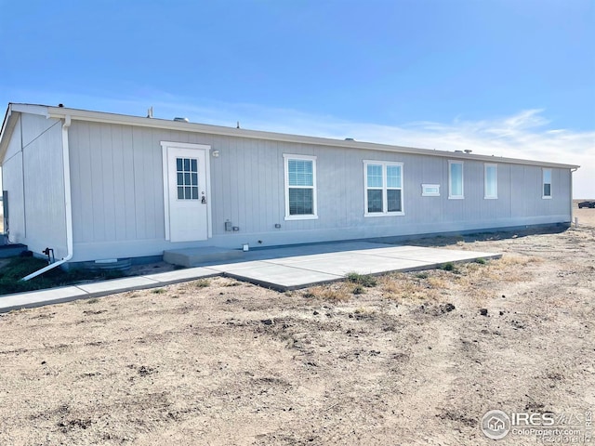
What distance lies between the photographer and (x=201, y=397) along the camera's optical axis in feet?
8.34

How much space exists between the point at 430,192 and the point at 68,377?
1171cm

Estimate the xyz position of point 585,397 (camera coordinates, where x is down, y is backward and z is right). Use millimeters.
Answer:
(1038, -2494, 1714)

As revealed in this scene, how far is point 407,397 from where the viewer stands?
2.54m

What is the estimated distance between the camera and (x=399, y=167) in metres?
12.1

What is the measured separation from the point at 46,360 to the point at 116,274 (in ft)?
12.5

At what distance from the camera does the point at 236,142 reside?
29.9 feet

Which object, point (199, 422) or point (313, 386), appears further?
point (313, 386)

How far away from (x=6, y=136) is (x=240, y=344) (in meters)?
12.0

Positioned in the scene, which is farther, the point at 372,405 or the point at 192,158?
the point at 192,158

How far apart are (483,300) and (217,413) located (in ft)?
12.1

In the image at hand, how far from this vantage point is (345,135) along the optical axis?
37.6 feet

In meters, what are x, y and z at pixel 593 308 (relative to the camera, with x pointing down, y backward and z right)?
(0.92, -4.54, 3.21)

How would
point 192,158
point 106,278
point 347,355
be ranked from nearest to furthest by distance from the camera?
point 347,355, point 106,278, point 192,158

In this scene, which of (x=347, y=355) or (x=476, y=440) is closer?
(x=476, y=440)

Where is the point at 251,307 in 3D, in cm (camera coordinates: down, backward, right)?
(94, -466, -51)

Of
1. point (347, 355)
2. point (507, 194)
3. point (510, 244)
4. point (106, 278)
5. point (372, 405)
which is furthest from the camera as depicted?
point (507, 194)

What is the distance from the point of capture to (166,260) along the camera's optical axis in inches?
316

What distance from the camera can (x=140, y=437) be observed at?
2104mm

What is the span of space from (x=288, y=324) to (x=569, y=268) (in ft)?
18.5

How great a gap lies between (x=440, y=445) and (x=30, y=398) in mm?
2385

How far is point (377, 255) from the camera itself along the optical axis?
324 inches

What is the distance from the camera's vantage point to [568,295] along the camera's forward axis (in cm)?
512
